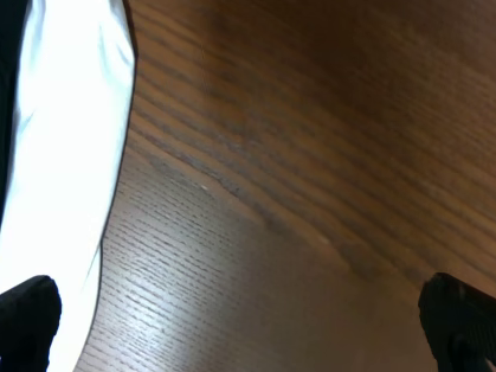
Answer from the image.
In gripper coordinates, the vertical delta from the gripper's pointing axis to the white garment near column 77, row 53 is 3.2 cm up.
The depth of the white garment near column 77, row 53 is 21.0 cm.
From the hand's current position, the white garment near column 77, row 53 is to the left.
